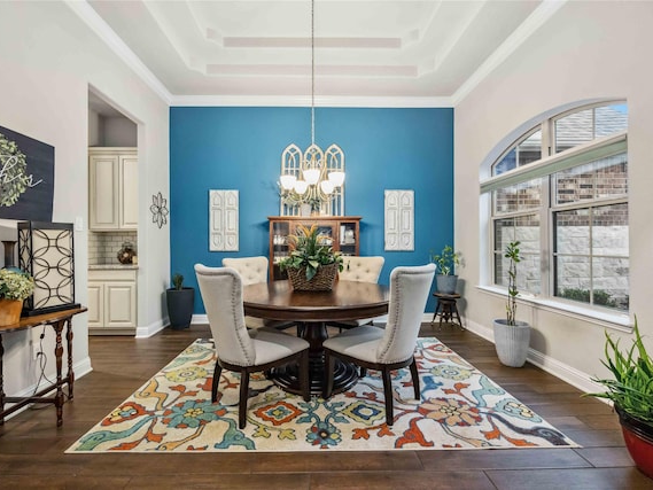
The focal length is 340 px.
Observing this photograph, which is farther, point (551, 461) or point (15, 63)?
point (15, 63)

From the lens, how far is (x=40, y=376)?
2379 mm

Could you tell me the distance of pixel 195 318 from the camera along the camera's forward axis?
463 cm

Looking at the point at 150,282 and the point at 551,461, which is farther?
the point at 150,282

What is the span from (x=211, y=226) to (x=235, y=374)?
2.41 m

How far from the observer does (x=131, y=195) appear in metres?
4.22

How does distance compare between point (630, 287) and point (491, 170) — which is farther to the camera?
point (491, 170)

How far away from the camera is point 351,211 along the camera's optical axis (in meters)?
4.75

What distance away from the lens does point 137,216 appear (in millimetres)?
4215

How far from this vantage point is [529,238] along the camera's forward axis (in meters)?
3.56

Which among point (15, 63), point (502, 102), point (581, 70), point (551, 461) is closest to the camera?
point (551, 461)

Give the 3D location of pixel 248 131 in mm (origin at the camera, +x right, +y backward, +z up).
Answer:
(-1109, -4685, 1598)

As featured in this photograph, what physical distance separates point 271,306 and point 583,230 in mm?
2670

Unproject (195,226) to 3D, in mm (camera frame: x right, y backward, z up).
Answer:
(-1856, -4665, 257)

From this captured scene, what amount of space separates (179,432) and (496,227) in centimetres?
387

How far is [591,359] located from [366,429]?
184 cm

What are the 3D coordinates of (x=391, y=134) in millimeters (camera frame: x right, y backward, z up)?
(914, -4793, 1557)

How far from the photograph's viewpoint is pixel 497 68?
3.76m

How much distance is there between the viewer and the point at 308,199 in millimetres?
4490

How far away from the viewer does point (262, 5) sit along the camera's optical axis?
3.15 m

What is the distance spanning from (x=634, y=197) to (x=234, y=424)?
299 centimetres

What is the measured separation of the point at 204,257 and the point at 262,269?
1435mm

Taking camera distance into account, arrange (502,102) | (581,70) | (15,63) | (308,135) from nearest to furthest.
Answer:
(15,63) < (581,70) < (502,102) < (308,135)
